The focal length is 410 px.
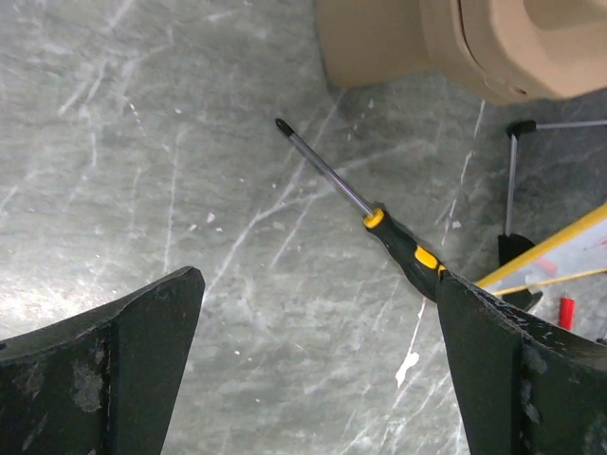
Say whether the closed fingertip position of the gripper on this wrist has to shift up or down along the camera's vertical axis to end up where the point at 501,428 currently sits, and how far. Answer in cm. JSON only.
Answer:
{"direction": "down", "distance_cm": 2.7}

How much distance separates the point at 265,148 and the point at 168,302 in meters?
0.184

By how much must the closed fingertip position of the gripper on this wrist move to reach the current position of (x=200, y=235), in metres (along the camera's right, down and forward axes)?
(-0.075, -0.013, 0.135)

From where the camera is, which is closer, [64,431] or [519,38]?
[64,431]

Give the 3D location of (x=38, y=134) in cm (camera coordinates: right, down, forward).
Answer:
(-15.3, -5.4, 24.8)

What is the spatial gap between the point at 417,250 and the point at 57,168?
0.248 meters

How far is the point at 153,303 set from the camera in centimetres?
11.2

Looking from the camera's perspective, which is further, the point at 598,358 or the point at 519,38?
the point at 519,38

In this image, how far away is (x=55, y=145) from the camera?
252 mm

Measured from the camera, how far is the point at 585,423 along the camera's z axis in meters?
0.058

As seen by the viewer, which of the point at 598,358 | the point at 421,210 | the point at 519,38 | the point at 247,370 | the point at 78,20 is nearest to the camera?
the point at 598,358

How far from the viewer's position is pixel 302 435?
0.335 metres

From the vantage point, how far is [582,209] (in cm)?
39.3

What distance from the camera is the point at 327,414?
1.111 ft

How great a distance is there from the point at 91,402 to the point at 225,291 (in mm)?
211

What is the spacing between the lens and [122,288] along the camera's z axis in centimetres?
27.5

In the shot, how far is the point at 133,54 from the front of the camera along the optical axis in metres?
0.256

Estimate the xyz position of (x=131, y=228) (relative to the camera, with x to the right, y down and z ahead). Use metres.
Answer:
(-0.110, 0.001, 0.271)

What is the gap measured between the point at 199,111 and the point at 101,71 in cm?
5.9

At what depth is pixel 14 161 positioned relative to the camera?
0.247 m

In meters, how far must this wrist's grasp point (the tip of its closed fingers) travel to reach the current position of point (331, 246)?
0.167

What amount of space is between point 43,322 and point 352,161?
23.1 centimetres

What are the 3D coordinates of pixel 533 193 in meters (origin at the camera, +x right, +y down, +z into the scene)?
(0.217, -0.032, 0.368)

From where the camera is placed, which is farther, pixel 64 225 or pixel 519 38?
pixel 64 225

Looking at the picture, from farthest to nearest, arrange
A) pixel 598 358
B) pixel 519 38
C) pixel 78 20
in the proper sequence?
pixel 78 20
pixel 519 38
pixel 598 358

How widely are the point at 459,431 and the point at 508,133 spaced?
0.946ft

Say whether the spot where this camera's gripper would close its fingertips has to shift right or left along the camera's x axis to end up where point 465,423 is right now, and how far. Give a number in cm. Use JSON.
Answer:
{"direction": "right", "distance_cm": 4.1}
